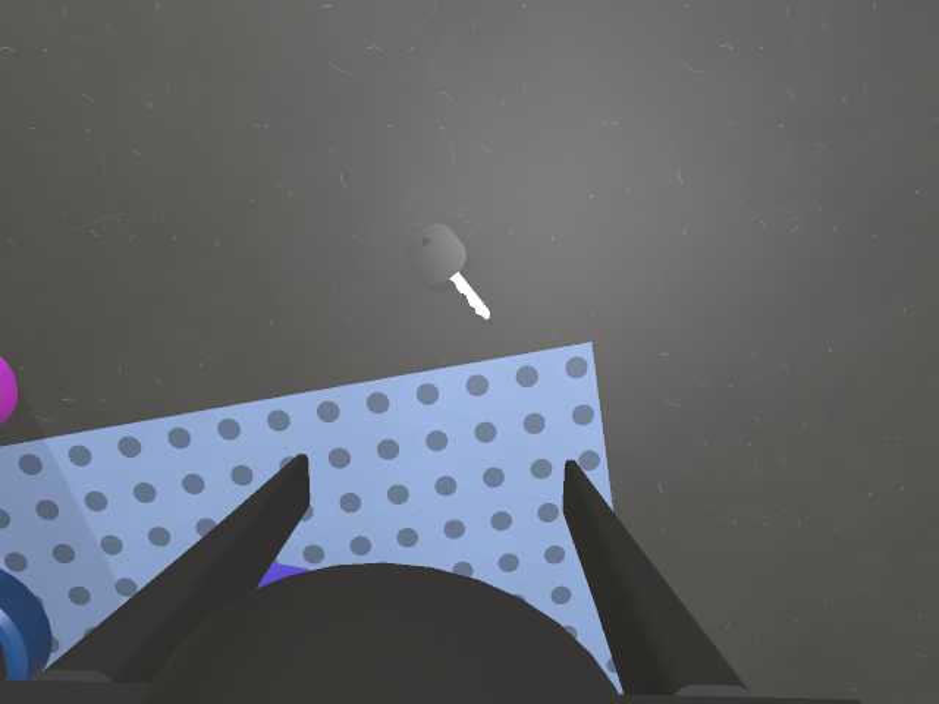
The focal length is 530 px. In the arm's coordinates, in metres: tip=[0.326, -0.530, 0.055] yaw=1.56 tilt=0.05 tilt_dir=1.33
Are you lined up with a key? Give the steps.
Key: at (442, 261)
Where the gripper would land: (441, 385)
Error right in the image ≈ -0.001 m
Error up in the image ≈ 0.062 m
Image right, in the arm's axes = (cos(yaw), sin(yaw)) = (cos(1.56), sin(1.56)) = (0.011, 1.000)
Image up, in the arm's axes = (-sin(yaw), cos(yaw)) = (-1.000, 0.011)
Move = error right * image right + error up * image up = -0.001 * (0.011, 1.000) + 0.062 * (-1.000, 0.011) = (-0.062, 0.000) m
Target = tip + move = (0.326, -0.530) + (-0.062, 0.000) = (0.264, -0.530) m
Distance to move = sqrt((-0.062)^2 + 0.000^2) = 0.062 m
Lined up (within 0.02 m)? 0.062 >= 0.02, so no
